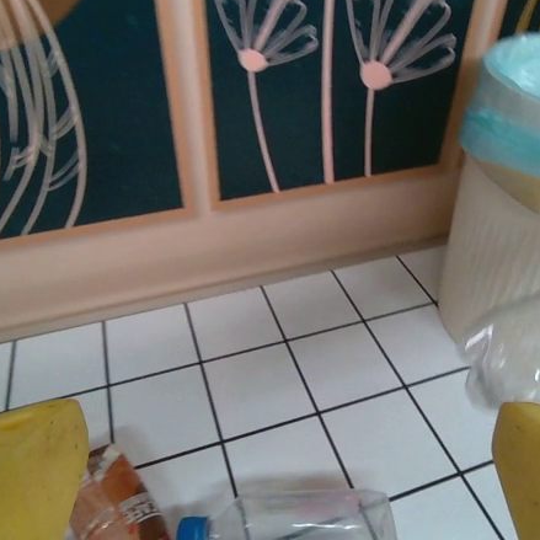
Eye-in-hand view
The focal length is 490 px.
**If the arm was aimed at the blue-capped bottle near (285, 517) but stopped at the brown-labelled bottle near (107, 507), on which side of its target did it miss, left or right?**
left

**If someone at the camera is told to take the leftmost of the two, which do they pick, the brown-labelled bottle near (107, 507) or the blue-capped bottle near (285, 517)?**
the brown-labelled bottle

